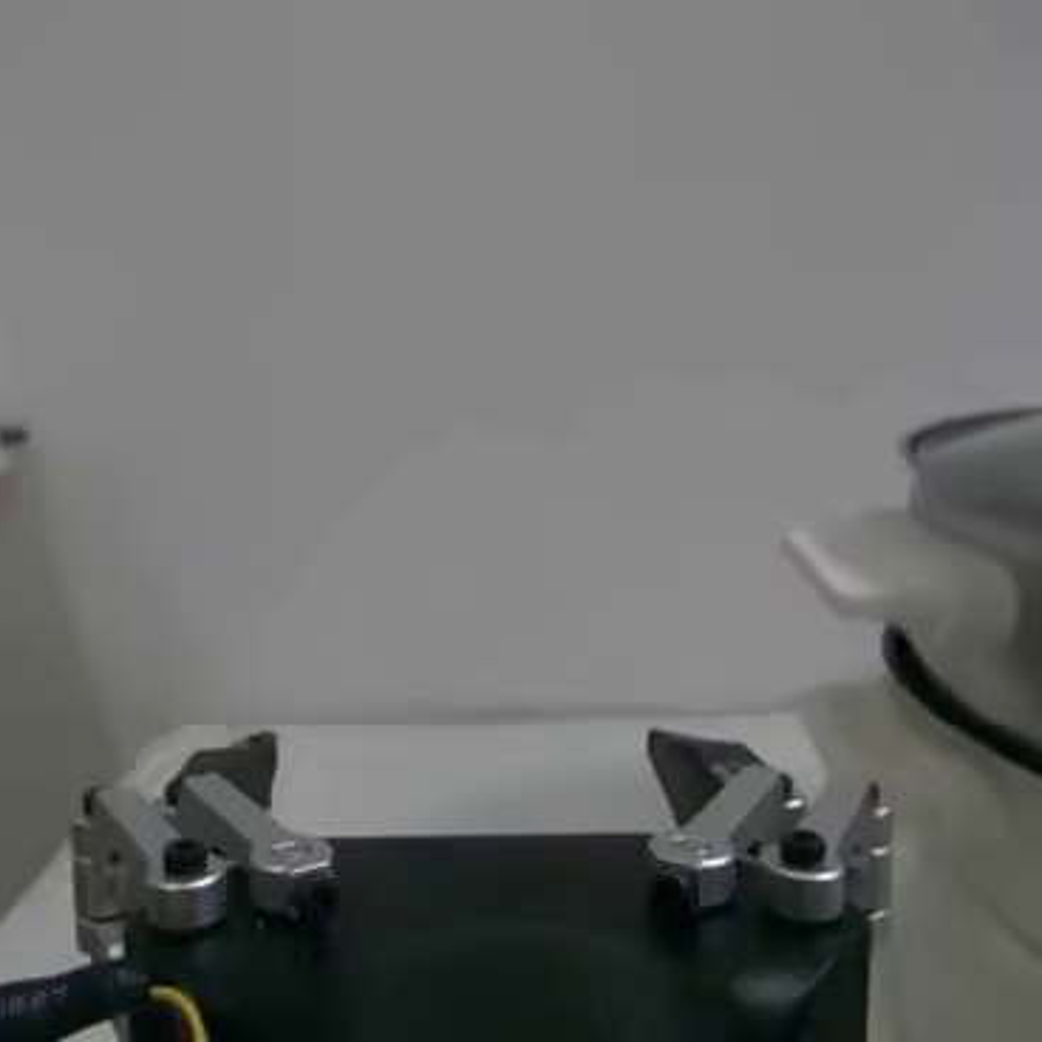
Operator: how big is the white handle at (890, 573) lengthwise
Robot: 73 millimetres end to end.
